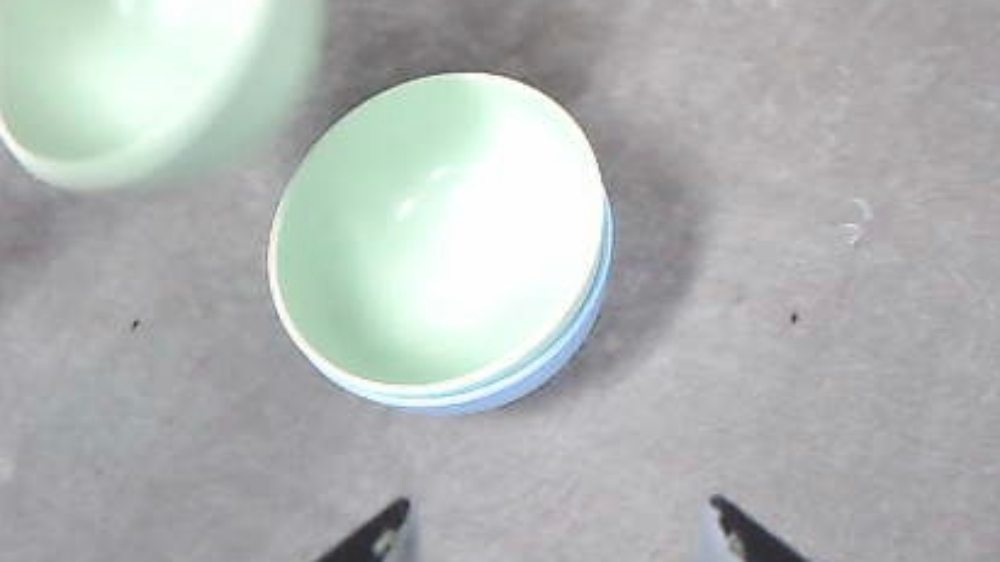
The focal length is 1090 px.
1. Relative to where the hand is now, is the green bowl at x=149, y=45 left or right?
left
2. How much reach is still needed along the approach axis to get level with the green bowl at x=149, y=45, in cm?
34.3
3. up/down in my cam frame to face the green bowl at x=149, y=45
up
